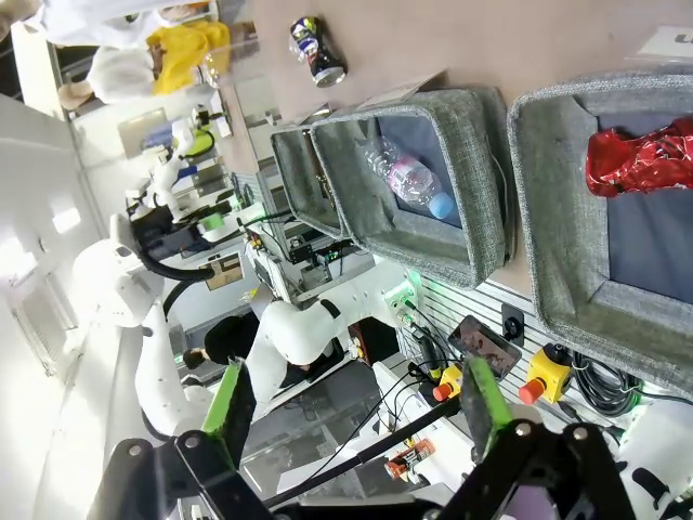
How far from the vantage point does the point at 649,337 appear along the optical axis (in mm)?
273

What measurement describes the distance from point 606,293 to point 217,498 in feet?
1.266

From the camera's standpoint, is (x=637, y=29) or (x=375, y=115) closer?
(x=637, y=29)

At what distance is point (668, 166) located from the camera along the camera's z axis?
20.2cm

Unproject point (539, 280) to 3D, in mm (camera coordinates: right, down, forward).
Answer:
(178, 12, 333)

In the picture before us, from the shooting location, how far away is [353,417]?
14.061ft

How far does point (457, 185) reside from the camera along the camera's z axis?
36.9cm

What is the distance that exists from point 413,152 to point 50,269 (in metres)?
3.556

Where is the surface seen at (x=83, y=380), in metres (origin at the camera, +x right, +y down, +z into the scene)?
(-2.118, 0.914, 2.555)

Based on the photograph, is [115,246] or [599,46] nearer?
[599,46]

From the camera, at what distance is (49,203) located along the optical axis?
3.260 m

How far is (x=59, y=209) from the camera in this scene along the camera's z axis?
3504 mm

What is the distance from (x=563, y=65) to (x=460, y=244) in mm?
286

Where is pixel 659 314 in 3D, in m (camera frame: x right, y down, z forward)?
(0.288, 0.044, 0.277)

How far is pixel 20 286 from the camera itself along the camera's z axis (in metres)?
2.142

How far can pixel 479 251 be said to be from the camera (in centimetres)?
40.5

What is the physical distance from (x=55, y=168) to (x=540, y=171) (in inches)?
203.73

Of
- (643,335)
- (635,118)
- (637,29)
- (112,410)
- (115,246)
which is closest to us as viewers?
(637,29)

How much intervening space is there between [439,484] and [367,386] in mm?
3363

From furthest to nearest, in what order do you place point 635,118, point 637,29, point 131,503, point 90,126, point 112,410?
point 90,126 > point 112,410 > point 635,118 > point 637,29 > point 131,503

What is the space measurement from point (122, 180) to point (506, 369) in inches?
232.11

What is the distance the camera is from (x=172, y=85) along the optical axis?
2.062 metres

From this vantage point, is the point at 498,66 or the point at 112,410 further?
the point at 112,410
